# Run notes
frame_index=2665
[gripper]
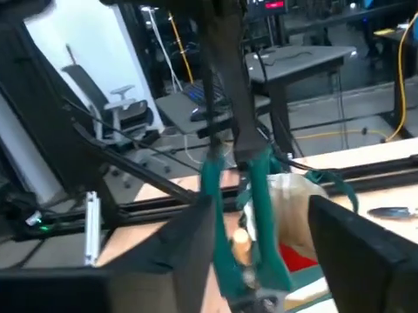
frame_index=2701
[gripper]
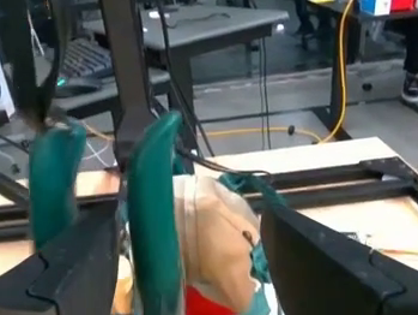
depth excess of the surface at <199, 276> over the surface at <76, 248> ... 0.4 meters
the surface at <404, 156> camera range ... 2.3 meters
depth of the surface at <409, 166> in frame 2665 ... 0.6 meters
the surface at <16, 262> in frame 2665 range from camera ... 2.2 meters
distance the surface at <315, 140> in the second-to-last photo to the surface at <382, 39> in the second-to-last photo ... 1.0 meters
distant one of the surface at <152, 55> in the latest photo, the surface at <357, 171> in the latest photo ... the surface at <152, 55> in the latest photo
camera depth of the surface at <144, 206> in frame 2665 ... 0.7 meters
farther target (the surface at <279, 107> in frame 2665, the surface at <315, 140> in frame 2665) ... the surface at <315, 140> in frame 2665
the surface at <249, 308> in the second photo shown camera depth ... 0.3 meters
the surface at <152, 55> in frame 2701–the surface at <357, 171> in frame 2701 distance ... 0.6 meters
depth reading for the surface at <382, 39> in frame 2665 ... 2.2 meters
